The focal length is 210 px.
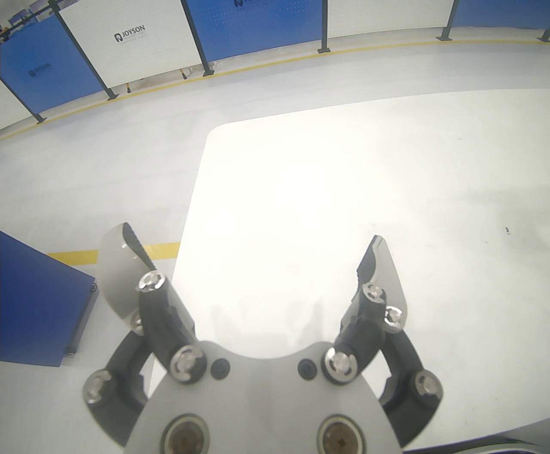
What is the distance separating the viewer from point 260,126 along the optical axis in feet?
1.65

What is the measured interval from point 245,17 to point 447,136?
9.475ft

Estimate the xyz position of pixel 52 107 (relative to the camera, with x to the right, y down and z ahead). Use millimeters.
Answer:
(-3543, -1959, 3058)

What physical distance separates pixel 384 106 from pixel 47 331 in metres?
1.51

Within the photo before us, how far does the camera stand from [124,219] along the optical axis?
1396mm

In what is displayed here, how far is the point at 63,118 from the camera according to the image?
2.92m

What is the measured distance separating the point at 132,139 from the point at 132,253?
2.52 metres

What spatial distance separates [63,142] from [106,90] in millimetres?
1156

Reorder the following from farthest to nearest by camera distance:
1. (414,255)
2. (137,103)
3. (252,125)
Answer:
(137,103) → (252,125) → (414,255)

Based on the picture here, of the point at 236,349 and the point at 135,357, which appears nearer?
the point at 135,357

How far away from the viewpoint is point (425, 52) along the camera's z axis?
2.01 meters

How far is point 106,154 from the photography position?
1973 mm

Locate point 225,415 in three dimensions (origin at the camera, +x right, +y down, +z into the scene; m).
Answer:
(-0.011, 0.049, 0.051)

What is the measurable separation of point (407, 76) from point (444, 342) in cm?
244.4

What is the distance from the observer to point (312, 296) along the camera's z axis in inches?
10.19

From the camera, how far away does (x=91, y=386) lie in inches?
2.37

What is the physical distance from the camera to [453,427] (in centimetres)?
16.7

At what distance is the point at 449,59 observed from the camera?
187.7 centimetres

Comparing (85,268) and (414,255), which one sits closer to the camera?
(414,255)

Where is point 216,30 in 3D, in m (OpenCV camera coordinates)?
(-0.595, -2.310, 2.292)

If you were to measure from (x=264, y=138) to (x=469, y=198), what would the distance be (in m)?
0.39

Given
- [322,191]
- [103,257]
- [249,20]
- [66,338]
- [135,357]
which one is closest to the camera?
[135,357]

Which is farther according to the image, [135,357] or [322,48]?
[322,48]
